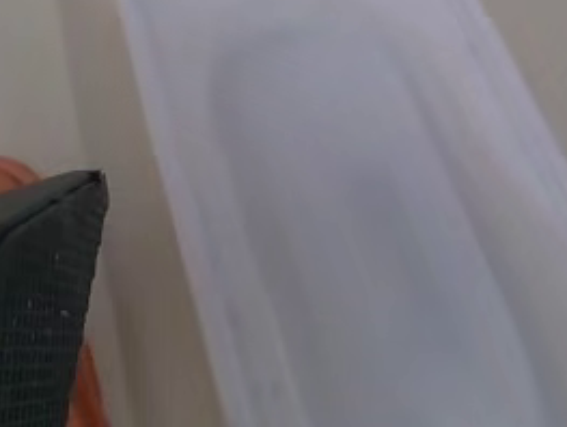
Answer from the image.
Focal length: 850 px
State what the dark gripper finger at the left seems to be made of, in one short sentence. It seems to be covered in a dark, ridged, rubber-like material.
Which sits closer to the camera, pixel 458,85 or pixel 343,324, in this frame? pixel 343,324
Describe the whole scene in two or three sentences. A blurry, whitish rectangular container with a rounded recess fills most of the view, resting on a beige surface. At the left edge is a dark, textured gripper finger with orange parts showing behind it.
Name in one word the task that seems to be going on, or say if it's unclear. Unclear
